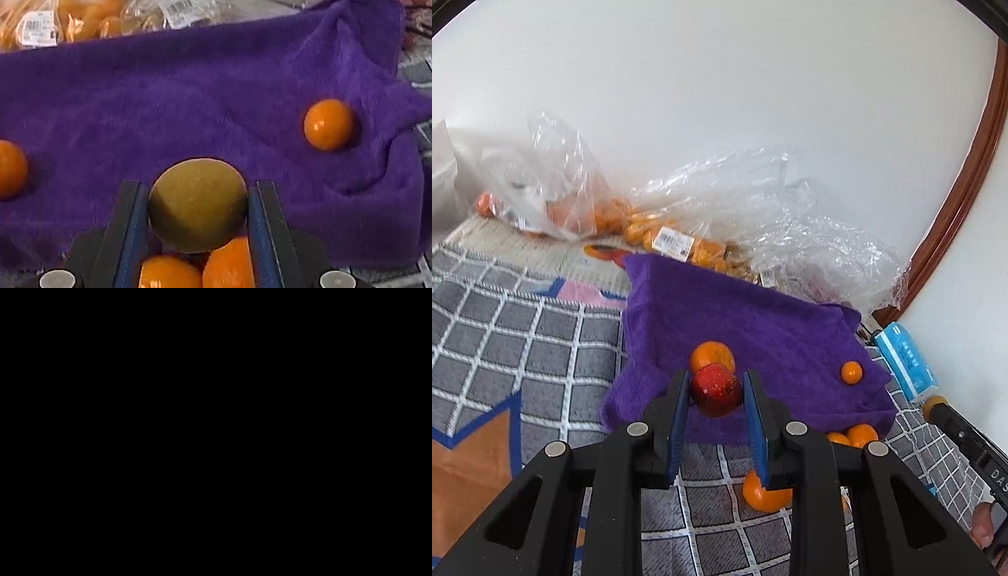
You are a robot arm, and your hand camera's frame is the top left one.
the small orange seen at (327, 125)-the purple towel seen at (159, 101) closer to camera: small orange
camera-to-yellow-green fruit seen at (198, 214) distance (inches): 4.6
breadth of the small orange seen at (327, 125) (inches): 1.3
